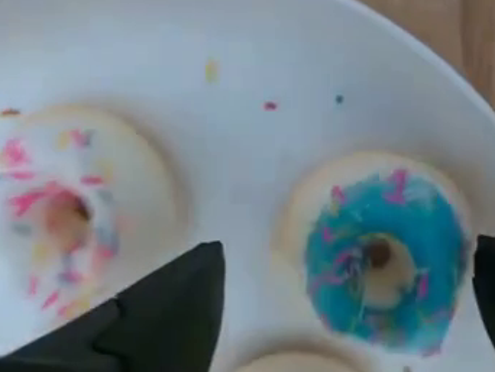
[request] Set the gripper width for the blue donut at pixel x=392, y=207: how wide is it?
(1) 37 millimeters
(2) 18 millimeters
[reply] (1)
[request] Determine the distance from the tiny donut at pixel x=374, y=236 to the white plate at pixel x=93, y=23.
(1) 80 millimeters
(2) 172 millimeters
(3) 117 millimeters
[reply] (1)
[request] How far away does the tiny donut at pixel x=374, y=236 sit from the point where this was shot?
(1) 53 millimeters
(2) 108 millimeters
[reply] (2)
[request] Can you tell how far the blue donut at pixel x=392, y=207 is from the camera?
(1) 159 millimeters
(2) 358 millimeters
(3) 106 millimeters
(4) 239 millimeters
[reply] (3)
